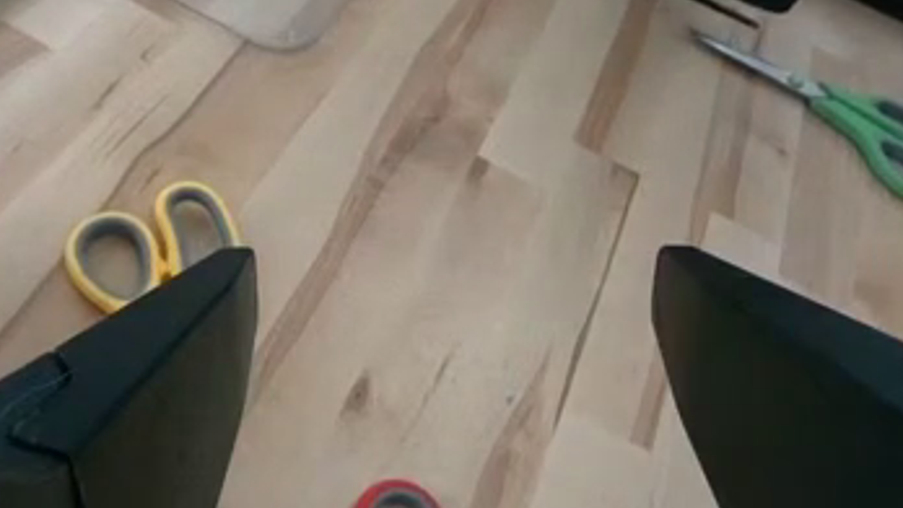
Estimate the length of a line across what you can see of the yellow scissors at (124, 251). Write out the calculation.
True size ≈ 7.3 cm
Edges: (71, 281), (219, 200)
Apparent size = sqrt((219 - 71)^2 + (281 - 200)^2) = 169 px
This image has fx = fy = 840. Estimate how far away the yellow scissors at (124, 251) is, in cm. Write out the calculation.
Depth = focal length * true size / apparent size = 840 * 7.3 / 169 = 36.3 cm
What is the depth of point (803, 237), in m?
0.479
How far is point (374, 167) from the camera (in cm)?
44.2
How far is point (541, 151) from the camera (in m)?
0.475
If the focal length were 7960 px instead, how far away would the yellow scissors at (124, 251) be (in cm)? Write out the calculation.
Depth = focal length * true size / apparent size = 7960 * 7.3 / 169 = 343.8 cm
